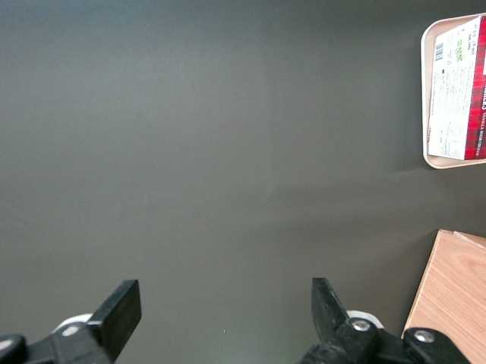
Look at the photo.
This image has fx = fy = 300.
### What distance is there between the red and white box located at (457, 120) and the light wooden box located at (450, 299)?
12.5 inches

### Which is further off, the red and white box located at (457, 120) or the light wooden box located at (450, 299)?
the light wooden box

